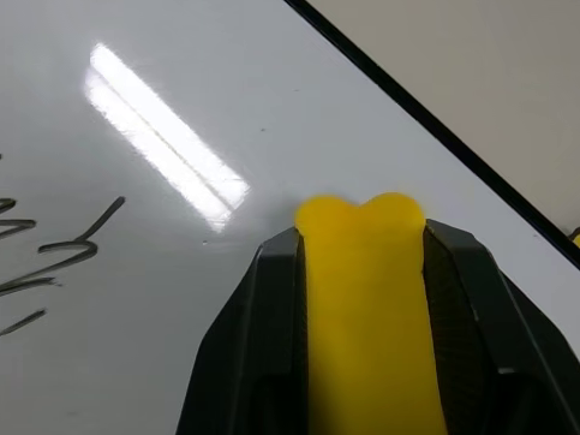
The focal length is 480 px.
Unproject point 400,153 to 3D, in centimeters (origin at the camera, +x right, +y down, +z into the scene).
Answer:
(2.9, -1.7, 12.3)

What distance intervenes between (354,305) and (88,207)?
0.071 metres

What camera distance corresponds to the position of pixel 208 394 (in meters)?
0.063

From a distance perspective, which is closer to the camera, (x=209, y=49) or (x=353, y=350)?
(x=353, y=350)

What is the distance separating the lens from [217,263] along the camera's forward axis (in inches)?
4.64

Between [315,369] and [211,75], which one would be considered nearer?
[315,369]

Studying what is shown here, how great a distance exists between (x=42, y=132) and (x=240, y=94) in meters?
0.051

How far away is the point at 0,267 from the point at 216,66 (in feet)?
0.235

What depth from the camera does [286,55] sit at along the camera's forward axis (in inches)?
4.99

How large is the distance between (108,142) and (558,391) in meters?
0.110

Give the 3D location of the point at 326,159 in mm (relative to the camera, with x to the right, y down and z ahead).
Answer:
(9, -15, 123)

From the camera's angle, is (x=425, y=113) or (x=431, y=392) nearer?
(x=431, y=392)

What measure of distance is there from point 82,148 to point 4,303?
4.0cm

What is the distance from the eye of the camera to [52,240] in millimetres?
116

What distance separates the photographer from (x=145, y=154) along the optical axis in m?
0.122

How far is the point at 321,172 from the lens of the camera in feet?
0.401

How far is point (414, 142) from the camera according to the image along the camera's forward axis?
0.404 feet

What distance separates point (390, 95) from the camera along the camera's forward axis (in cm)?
13.0

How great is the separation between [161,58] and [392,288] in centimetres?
8.6

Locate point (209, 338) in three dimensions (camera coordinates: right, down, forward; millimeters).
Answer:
(-12, 18, 71)

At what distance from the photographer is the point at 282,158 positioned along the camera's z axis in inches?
4.83
